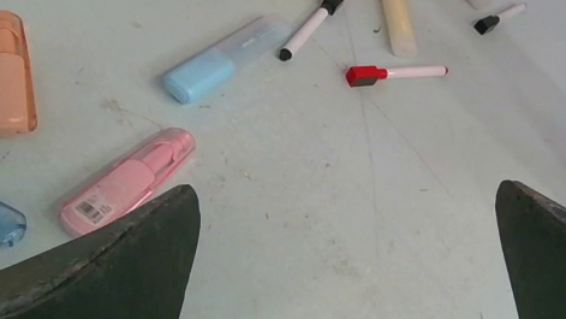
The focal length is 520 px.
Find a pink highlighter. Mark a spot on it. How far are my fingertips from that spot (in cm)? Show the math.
Where the fingertips would meet: at (345, 193), depth ≈ 14.9 cm
Pink highlighter: at (127, 181), depth ≈ 27.4 cm
Ahead = object depth - fingertip depth = 27.4 - 14.9 = 12.5 cm
Right of the fingertips ≈ -11.7 cm
Down from the fingertips ≈ 0.8 cm
Distance = √(ahead² + right² + down²) = √(12.5² + (-11.7)² + 0.8²) = 17.1 cm
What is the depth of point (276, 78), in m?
0.38
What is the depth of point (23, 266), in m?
0.09
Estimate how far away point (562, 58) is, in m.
0.58
